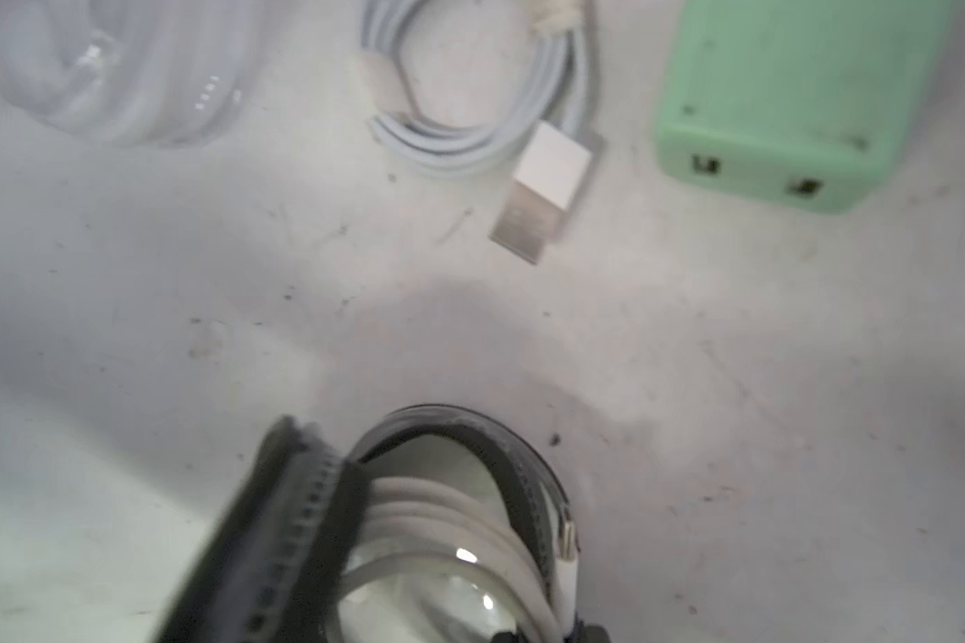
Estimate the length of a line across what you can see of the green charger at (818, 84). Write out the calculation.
Actual span ≈ 3.9 cm
Opposite edges: (672, 53), (919, 106)
Span in the image = √((919 − 672)² + (106 − 53)²) = 253 px
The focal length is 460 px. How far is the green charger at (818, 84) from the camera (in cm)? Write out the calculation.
Distance = focal length × actual span ÷ span in the image = 460 × 3.9 ÷ 253 = 7.1 cm
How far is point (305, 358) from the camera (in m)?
0.140
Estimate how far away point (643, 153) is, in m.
0.107
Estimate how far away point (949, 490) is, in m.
0.095
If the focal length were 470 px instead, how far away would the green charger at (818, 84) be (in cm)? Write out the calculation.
Distance = focal length × actual span ÷ span in the image = 470 × 3.9 ÷ 253 = 7.2 cm
